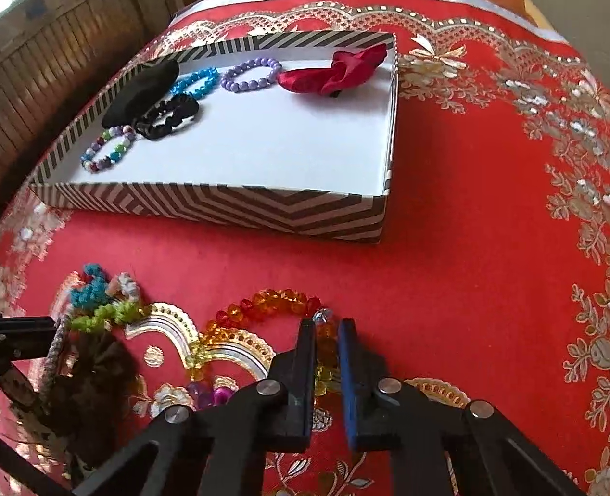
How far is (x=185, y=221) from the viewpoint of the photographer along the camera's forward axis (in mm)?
176

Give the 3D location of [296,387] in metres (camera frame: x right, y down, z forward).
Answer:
(-0.003, 0.041, 0.080)

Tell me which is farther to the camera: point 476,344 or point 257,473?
point 476,344

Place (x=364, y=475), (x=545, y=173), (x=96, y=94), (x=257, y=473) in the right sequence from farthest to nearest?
(x=96, y=94)
(x=545, y=173)
(x=364, y=475)
(x=257, y=473)

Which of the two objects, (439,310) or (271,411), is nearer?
(271,411)

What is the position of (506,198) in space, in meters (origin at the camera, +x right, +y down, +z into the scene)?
(0.124, -0.031, 0.152)

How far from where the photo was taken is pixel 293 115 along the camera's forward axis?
0.216 m

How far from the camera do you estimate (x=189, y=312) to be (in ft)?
0.471

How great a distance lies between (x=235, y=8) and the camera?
1.156 feet

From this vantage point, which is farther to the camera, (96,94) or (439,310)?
(96,94)

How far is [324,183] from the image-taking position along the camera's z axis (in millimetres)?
174

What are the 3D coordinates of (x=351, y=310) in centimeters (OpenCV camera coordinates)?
(2.1, 2.8, 13.3)

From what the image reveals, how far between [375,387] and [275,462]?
0.214 feet

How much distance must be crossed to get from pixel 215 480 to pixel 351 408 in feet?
0.137

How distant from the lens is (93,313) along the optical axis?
0.144 meters

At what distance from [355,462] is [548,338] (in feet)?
0.360

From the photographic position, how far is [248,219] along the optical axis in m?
0.150

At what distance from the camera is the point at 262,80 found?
0.243 metres

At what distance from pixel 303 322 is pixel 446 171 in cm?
13.1

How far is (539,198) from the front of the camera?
0.148 meters

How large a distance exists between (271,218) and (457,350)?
0.108m

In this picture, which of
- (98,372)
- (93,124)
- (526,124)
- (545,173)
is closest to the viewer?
(98,372)

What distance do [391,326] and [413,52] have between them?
0.307 metres
